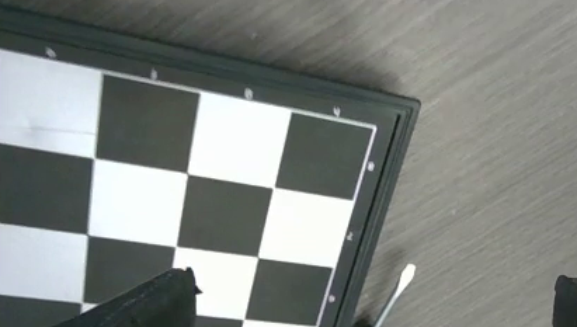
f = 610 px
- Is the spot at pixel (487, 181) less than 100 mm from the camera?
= No.
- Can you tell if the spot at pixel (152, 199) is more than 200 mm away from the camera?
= Yes.
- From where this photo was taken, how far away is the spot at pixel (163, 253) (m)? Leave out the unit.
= 0.273
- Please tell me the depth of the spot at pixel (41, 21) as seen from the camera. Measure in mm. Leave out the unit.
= 232
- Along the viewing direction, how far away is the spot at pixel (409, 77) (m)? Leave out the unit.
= 0.267
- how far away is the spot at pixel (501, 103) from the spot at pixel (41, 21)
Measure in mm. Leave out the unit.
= 190
